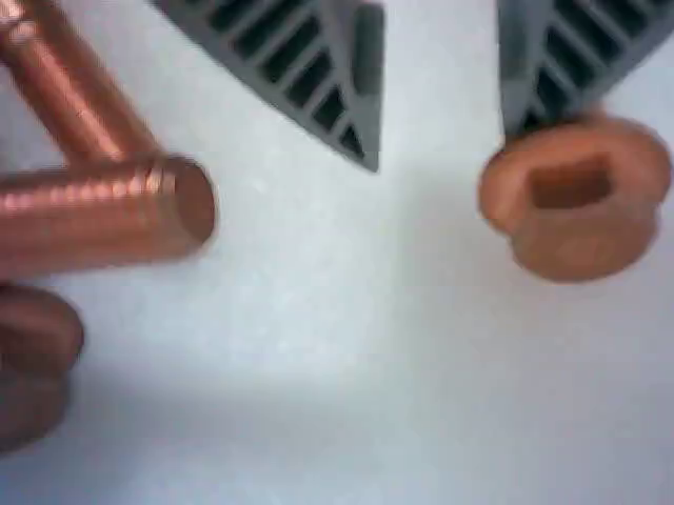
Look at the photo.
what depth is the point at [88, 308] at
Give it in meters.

I'd say 0.173 meters.

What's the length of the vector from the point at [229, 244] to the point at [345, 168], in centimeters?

That's roughly 4.8 centimeters.

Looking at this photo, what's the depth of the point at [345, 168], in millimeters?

Approximately 152 millimeters.

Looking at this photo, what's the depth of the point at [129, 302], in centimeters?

17.2 centimeters or so.

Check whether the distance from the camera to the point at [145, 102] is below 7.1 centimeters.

Nope.

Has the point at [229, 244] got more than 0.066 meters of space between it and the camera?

Yep.

